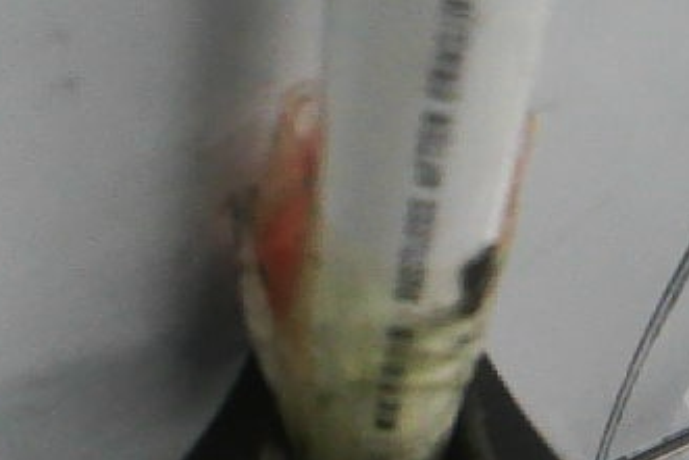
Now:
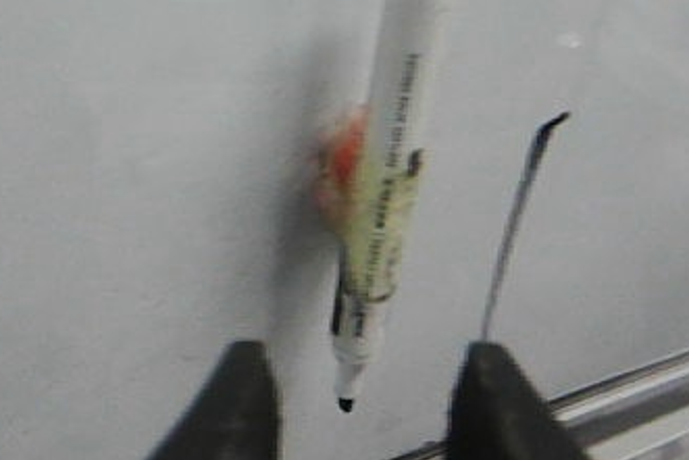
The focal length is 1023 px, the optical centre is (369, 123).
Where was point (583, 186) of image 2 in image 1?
out of view
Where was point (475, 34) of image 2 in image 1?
out of view
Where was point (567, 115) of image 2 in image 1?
out of view
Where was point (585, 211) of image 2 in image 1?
out of view
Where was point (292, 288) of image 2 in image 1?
hidden
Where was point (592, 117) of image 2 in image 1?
out of view
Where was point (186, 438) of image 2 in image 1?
on the gripper
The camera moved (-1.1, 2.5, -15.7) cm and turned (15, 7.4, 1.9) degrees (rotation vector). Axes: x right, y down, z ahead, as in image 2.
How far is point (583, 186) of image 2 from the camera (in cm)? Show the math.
Match in image 1: out of view, so can't triangulate
Depth by eye: about 32.4 cm
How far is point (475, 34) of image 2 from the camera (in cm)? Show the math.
Match in image 1: out of view, so can't triangulate
Depth by eye: about 26.0 cm
